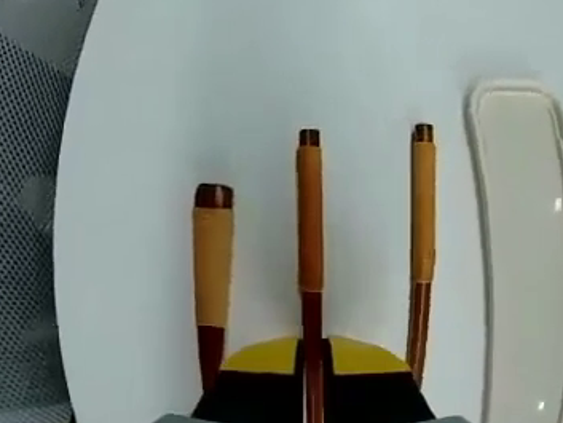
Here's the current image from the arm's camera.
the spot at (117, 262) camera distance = 14.0 cm
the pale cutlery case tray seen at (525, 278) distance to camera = 11.8 cm
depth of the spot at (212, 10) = 14.4 cm
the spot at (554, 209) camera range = 11.8 cm
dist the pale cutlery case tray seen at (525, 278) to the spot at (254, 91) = 14.6 cm
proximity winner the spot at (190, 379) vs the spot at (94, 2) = the spot at (190, 379)
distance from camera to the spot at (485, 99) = 12.6 cm
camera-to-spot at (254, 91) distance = 13.8 cm
